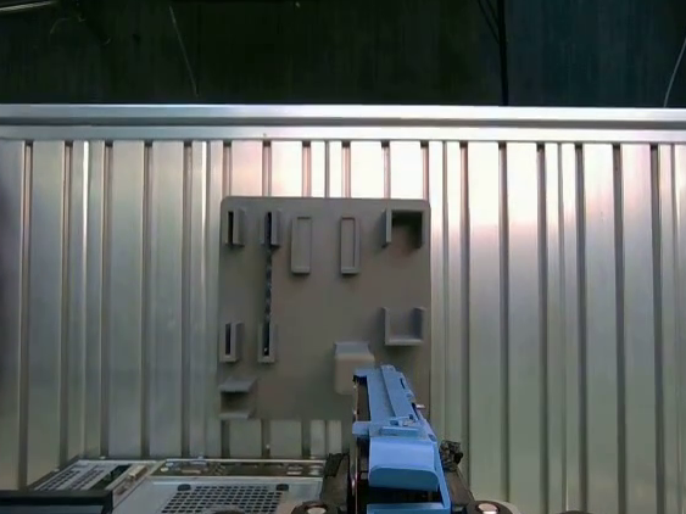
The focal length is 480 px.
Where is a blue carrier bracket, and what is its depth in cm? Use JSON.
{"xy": [403, 459], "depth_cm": 12.4}
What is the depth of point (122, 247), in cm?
47.5
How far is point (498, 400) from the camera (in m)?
0.48
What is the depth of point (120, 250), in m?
0.47
